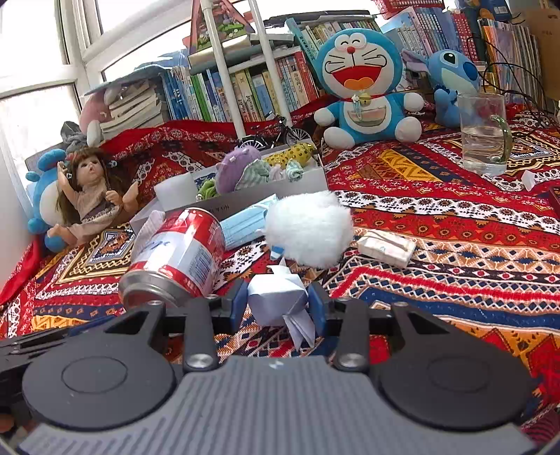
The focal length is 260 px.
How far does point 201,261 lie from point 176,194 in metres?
0.248

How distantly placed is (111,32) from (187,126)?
585 mm

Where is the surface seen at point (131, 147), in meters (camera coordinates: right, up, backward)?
(-0.352, 0.184, -0.538)

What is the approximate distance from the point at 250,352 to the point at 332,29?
0.683 m

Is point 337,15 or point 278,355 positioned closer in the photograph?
point 278,355

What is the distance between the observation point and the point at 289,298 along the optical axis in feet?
0.405

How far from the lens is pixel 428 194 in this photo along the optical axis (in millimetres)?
252

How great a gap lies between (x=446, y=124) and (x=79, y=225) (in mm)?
803

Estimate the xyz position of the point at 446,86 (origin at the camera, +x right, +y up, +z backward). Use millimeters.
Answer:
(347, 280, -397)

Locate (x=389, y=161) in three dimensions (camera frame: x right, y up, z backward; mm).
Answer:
(167, 93, -358)

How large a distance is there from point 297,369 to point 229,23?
738mm

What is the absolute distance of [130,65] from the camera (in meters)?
0.688

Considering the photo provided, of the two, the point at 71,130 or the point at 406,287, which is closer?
the point at 406,287

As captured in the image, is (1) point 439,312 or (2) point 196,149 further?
(2) point 196,149

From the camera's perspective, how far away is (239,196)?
1.061 ft

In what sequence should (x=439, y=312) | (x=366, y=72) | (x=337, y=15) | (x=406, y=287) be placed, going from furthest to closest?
1. (x=337, y=15)
2. (x=366, y=72)
3. (x=406, y=287)
4. (x=439, y=312)

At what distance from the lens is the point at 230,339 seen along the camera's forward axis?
0.164 m

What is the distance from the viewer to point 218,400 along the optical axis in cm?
4.3

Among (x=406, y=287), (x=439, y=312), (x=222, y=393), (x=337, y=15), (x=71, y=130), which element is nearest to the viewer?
(x=222, y=393)

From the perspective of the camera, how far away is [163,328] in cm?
8.0

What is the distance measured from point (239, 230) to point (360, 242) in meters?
0.130

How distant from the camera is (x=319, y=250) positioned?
7.58 inches

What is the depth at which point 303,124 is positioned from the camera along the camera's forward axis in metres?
0.556
